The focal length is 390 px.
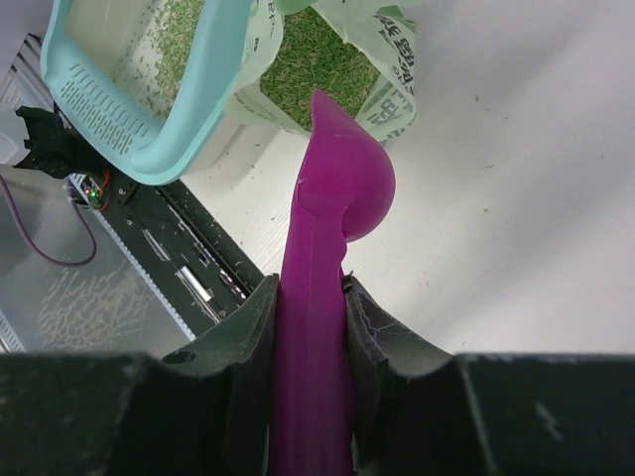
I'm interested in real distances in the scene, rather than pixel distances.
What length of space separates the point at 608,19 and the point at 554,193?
7.32 inches

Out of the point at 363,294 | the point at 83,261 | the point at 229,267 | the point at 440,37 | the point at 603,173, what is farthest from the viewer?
the point at 83,261

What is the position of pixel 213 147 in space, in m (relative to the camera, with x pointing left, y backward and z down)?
(0.152, -0.569, -0.135)

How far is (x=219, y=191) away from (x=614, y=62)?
0.509 meters

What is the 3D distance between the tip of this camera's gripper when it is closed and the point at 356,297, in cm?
3.4

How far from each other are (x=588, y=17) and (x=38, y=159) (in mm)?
711

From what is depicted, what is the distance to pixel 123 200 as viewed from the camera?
653mm

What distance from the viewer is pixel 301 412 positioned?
0.097 metres

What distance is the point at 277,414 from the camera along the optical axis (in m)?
0.100

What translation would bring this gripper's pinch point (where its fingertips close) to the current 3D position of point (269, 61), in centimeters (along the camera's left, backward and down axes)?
(3.2, -11.9, -14.0)

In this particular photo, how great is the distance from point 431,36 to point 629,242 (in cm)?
32.1

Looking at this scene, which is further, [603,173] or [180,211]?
[180,211]

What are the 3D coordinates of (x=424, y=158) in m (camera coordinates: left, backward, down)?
(-0.132, -0.476, -0.100)

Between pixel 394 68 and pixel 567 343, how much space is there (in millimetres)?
357

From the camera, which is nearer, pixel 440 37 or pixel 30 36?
pixel 440 37

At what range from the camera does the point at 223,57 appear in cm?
43.3

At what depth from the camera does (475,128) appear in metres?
0.453

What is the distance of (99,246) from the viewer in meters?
0.684

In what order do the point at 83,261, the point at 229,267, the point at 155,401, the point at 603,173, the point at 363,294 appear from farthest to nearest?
the point at 83,261
the point at 229,267
the point at 603,173
the point at 363,294
the point at 155,401

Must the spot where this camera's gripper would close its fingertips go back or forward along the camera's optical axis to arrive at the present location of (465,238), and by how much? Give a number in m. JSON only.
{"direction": "forward", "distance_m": 0.312}

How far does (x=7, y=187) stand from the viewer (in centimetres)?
77.3

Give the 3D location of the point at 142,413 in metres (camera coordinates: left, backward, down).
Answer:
(0.016, -0.036, 0.016)

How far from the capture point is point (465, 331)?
46.5cm

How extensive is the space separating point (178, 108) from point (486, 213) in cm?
38.6

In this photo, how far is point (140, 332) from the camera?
2.150ft

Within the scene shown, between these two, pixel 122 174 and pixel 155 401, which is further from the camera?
pixel 122 174

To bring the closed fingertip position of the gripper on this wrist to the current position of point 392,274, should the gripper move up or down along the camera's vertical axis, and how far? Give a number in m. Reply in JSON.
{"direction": "down", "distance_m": 0.028}
